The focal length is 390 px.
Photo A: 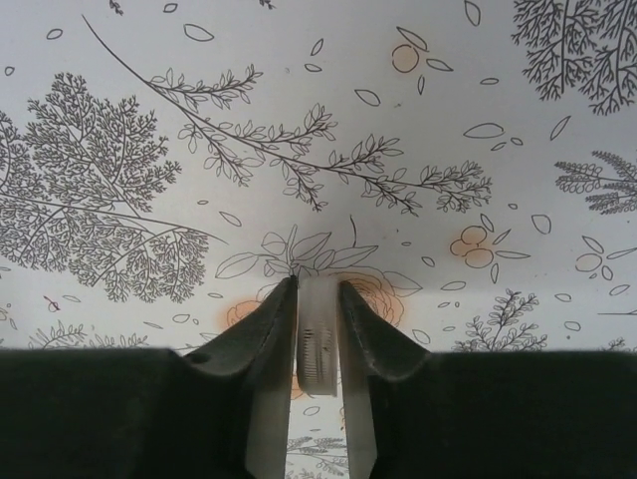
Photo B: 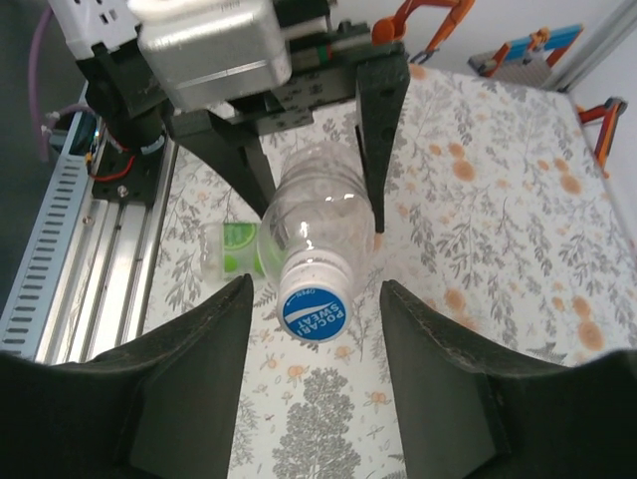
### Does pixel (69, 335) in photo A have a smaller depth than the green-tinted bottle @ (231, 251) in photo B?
yep

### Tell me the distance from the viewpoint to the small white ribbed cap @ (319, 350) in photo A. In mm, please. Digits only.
142

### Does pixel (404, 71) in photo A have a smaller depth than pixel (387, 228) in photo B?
yep

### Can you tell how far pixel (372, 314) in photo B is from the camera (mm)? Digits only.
476

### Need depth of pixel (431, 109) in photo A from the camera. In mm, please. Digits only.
114

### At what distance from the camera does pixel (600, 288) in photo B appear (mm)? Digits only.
574

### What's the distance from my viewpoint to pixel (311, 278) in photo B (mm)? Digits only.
147

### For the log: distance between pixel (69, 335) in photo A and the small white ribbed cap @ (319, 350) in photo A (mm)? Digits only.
123

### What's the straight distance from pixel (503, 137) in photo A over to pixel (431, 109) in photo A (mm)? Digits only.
23

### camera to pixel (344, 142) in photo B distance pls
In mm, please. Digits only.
589

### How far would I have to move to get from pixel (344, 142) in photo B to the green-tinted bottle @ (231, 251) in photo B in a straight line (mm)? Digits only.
270

